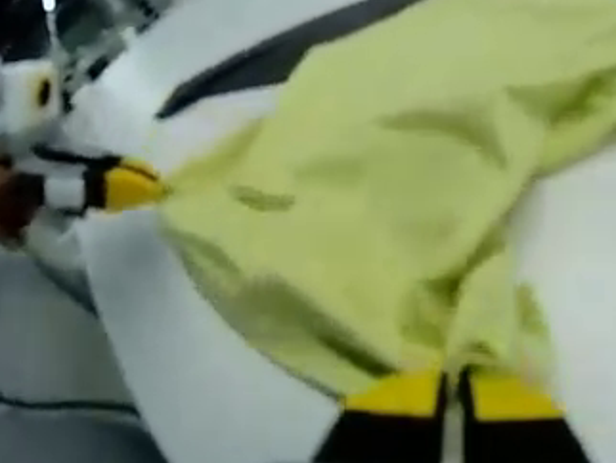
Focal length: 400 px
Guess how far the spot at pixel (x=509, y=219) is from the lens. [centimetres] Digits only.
16.7

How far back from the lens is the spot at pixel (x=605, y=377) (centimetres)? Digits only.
10.9

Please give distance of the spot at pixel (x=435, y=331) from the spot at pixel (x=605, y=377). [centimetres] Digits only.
6.7

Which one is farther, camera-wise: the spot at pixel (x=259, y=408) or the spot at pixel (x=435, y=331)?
spot at pixel (x=259, y=408)

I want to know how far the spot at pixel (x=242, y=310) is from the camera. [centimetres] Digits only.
21.6

